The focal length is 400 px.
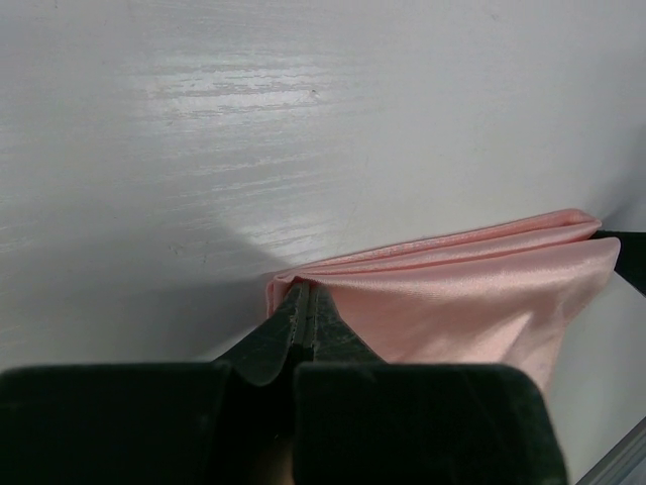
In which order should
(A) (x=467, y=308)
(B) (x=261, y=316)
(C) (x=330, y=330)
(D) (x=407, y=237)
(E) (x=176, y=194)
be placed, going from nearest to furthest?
(C) (x=330, y=330), (E) (x=176, y=194), (B) (x=261, y=316), (D) (x=407, y=237), (A) (x=467, y=308)

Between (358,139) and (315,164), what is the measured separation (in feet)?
0.067

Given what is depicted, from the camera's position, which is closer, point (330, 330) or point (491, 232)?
point (330, 330)

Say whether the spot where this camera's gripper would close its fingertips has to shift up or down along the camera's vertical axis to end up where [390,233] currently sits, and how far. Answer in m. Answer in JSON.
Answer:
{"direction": "up", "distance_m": 0.022}

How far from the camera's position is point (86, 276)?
11.0cm

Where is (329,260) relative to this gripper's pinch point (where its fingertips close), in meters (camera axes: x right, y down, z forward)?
(0.007, -0.011, 0.008)

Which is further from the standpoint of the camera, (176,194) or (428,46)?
(428,46)

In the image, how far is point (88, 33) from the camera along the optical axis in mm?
95

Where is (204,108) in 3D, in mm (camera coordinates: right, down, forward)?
(-35, -41, 114)

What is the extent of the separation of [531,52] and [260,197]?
15.2 centimetres

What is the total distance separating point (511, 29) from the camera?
0.573 ft

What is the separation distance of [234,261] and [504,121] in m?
0.146

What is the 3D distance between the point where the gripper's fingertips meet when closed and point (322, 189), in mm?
38

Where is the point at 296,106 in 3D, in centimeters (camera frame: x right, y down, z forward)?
(-1.0, -4.7, 13.0)

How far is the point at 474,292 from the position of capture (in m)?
0.204

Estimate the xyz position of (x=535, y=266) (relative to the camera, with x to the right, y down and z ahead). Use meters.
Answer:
(0.121, 0.010, 0.226)

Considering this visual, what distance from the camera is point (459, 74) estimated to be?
0.166m

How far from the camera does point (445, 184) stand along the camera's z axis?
0.181 meters

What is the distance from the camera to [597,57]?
218 millimetres

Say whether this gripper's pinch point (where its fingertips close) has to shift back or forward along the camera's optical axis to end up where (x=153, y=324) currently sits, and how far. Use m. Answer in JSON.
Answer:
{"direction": "back", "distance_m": 0.024}

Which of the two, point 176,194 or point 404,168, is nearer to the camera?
point 176,194

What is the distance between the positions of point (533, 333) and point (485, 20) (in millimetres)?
191

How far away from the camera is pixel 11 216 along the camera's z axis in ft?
0.318

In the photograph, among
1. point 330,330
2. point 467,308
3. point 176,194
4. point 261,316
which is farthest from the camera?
point 467,308

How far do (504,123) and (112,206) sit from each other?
0.175 metres

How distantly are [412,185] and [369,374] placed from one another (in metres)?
0.145

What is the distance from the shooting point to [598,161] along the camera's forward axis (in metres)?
0.256
